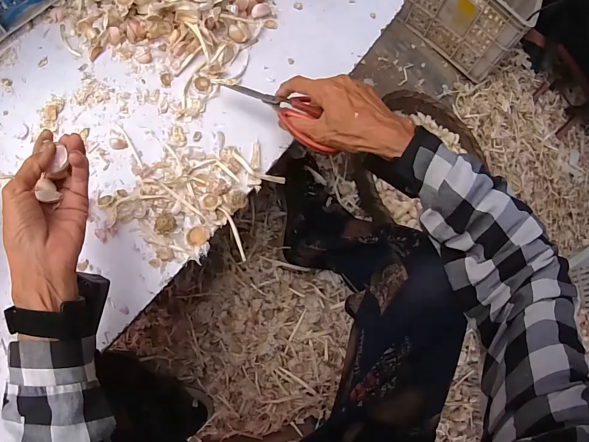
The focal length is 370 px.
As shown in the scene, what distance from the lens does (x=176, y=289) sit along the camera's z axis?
2.087ft

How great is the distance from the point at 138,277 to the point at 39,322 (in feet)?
0.535

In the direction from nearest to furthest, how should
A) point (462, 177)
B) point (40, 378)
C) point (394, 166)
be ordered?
1. point (40, 378)
2. point (462, 177)
3. point (394, 166)

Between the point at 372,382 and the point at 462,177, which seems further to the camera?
the point at 372,382

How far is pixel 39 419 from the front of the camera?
197 mm

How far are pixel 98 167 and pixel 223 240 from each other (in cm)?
32.4

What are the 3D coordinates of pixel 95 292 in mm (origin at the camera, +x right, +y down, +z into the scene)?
(-165, 64, 280)

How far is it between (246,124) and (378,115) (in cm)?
17.1

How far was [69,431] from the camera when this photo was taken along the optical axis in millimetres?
203

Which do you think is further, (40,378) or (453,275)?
(453,275)

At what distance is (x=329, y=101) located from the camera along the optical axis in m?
0.363

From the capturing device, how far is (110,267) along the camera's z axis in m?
0.373

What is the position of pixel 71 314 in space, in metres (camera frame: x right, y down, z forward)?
(-0.162, 0.074, 0.237)

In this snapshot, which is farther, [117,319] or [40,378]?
[117,319]

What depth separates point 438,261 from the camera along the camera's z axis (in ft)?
1.129

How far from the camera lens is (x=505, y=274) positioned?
0.983ft

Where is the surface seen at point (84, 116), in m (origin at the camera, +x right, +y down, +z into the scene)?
(-0.257, -0.131, 0.397)

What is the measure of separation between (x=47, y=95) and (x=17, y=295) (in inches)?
12.11

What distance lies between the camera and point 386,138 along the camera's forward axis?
1.116 ft

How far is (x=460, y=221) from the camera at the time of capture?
0.314m

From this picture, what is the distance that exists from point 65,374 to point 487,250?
1.180 feet

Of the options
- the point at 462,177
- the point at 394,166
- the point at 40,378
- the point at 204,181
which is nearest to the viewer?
the point at 40,378

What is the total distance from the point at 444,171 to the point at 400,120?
0.234ft
